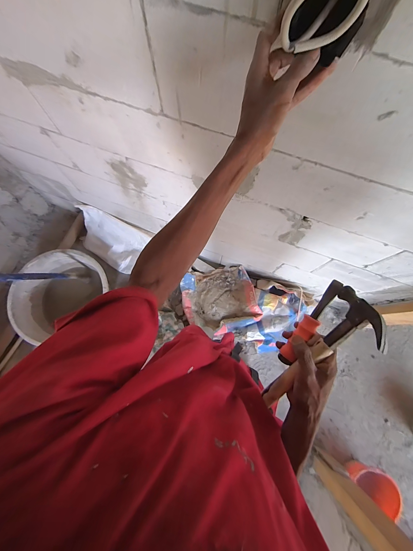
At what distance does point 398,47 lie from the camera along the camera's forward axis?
0.293 metres

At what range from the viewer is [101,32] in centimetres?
41.0

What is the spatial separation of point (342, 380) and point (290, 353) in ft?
4.359

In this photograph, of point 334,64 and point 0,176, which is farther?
point 0,176

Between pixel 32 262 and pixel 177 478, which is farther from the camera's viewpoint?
pixel 32 262

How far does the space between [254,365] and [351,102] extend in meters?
1.320

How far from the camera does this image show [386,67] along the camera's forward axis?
316 millimetres

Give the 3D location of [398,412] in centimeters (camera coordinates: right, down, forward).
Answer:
(112.9, 80.8, 135.6)

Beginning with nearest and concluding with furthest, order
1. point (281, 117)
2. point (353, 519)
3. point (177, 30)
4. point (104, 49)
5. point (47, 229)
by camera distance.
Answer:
point (281, 117), point (177, 30), point (104, 49), point (353, 519), point (47, 229)

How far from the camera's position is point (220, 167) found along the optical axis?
31.1cm

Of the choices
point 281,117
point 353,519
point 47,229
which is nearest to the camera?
point 281,117

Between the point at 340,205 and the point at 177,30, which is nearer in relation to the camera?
the point at 177,30

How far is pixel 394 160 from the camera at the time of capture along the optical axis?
1.420 feet

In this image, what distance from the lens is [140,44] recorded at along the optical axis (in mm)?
407

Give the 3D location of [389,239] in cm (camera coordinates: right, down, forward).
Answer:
(52.9, -10.3, 66.4)

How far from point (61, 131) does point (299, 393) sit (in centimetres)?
98.2

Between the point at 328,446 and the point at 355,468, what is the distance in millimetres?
177

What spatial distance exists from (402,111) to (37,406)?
22.67 inches

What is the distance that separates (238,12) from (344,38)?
157 mm

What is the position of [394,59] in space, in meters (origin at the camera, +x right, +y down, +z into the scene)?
(0.249, -0.285, 0.305)

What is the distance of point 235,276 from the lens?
1.436 meters

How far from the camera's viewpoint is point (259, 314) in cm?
129.8

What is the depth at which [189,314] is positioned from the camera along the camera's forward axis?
1.380m
